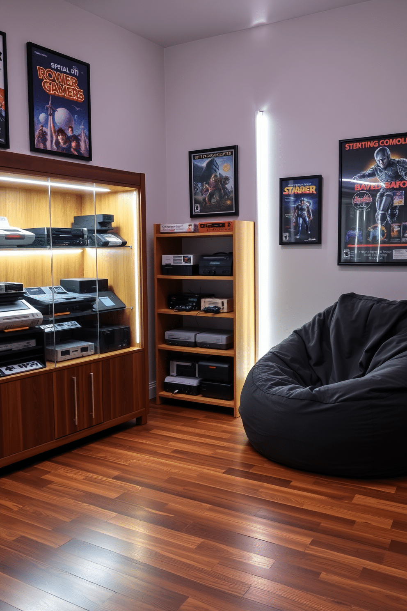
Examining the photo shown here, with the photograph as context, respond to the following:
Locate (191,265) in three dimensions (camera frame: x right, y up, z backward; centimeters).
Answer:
(-10, 34, -431)

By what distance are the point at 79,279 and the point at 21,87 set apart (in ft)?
4.39

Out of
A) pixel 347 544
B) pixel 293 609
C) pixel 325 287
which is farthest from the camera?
pixel 325 287

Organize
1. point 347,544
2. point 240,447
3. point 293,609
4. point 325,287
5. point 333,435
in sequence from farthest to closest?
point 325,287, point 240,447, point 333,435, point 347,544, point 293,609

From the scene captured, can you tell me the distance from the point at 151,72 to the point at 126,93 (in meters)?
0.45

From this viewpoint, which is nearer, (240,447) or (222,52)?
(240,447)

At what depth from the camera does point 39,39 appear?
3.53 m

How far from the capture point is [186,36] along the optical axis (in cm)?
446

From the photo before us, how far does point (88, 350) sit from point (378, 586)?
2.32 meters

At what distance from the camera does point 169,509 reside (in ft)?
8.59

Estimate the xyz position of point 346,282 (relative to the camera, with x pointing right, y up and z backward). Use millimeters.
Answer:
(1133, 180, -4027)

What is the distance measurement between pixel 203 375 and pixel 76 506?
1.87 meters

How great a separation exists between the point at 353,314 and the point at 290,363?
57cm

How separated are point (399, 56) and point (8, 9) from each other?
2.72 m

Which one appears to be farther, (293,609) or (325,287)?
(325,287)

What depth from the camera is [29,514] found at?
258 cm

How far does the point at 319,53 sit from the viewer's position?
399cm

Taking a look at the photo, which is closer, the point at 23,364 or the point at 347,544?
the point at 347,544

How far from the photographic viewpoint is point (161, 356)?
4582 millimetres

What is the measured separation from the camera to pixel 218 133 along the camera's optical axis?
4.53 metres

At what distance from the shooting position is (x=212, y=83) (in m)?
4.52

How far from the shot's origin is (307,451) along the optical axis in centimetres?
297

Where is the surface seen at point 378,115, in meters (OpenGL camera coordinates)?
(1.31, 1.42, -3.81)
